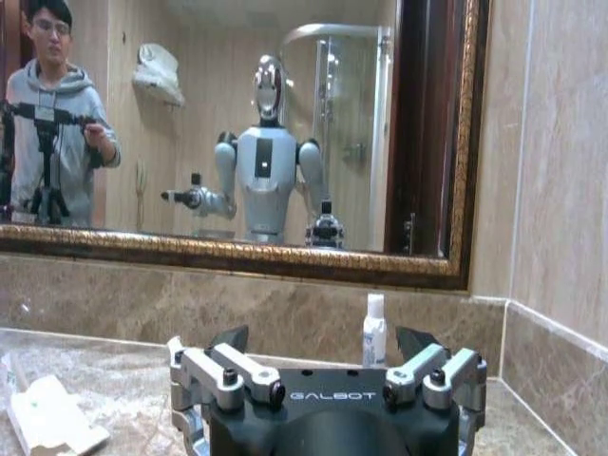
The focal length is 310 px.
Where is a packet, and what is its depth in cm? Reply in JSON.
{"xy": [53, 418], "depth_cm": 41.1}
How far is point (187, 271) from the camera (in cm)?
65.4
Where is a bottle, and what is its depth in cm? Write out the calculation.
Position in the image: (374, 328)
Endpoints: (363, 330), (385, 330)
Size in pixels = 385 − 363 = 22 px
Actual size ≈ 3.7 cm
Depth = focal length × actual size / size in pixels = 310 × 3.7 / 22 = 52.1 cm
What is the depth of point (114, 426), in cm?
43.4
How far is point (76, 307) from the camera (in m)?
0.671
